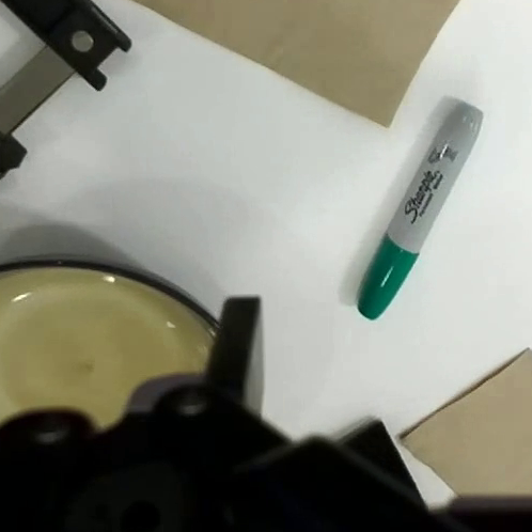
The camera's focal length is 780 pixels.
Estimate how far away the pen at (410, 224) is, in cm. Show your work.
Physical size ~ 13.3 cm
Endpoints: (365, 317), (470, 105)
Size in the image = sqrt((470 - 365)**2 + (317 - 105)**2) = 237 px
Distance from the camera = focal length * physical size / size in the image = 780 * 13.3 / 237 = 43.8 cm
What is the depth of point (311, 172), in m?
0.429
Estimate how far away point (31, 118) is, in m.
0.399
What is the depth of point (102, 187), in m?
0.420
